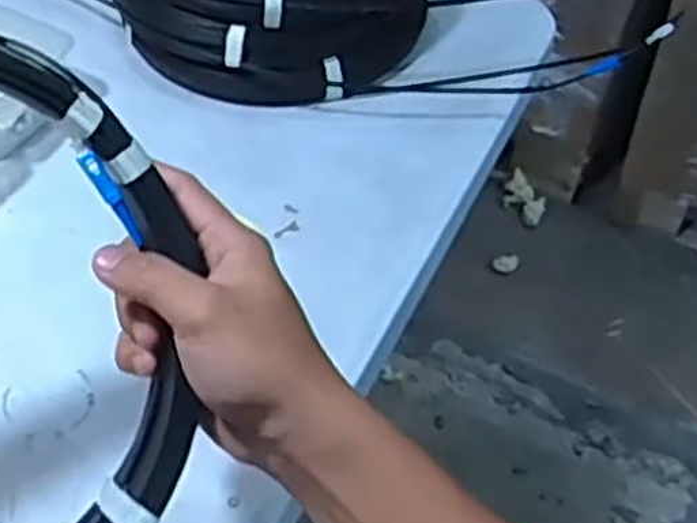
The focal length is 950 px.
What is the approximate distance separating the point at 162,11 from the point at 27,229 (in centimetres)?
22.6

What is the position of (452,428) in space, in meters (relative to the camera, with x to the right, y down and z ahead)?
(0.139, 0.236, 1.476)

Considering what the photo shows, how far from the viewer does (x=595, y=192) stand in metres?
1.82

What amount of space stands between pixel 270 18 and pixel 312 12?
3.5 centimetres

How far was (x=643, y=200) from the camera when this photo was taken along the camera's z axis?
70.71 inches

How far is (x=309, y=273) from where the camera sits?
70.6 centimetres

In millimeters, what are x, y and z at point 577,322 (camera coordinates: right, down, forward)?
(352, 88, 1651)

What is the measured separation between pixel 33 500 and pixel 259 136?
351 mm

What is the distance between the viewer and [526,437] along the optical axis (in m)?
1.49

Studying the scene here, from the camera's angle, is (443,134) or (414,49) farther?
(414,49)

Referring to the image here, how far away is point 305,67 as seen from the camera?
2.600ft

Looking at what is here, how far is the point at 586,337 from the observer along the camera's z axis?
5.346 feet

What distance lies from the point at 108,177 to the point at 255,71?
0.40 m

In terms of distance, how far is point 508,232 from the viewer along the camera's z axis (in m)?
1.75

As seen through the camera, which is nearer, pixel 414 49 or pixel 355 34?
pixel 355 34

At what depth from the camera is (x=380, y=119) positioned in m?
0.81

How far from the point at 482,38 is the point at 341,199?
0.802ft

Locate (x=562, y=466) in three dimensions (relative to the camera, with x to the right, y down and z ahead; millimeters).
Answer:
(283, 277, 1454)

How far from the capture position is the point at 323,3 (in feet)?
2.48

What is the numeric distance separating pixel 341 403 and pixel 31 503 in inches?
9.41
